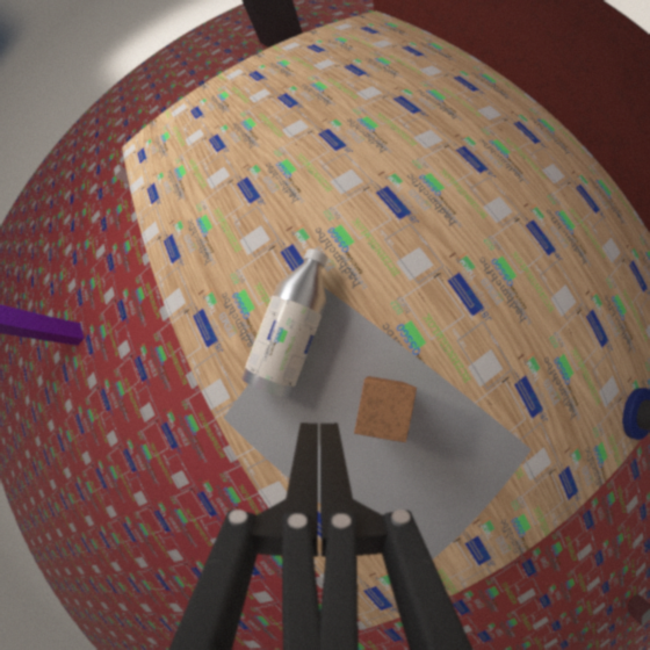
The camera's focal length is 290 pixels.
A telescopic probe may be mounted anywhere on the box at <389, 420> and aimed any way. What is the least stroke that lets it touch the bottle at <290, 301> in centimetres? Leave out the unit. 8.1
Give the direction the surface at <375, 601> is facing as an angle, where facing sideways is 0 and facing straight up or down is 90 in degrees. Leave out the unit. 90
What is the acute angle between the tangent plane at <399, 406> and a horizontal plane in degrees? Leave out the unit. 0
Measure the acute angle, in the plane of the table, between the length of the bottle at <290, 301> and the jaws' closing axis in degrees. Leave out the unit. 69
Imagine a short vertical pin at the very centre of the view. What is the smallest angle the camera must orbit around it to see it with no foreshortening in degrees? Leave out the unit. 77
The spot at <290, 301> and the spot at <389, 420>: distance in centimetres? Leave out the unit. 17.9
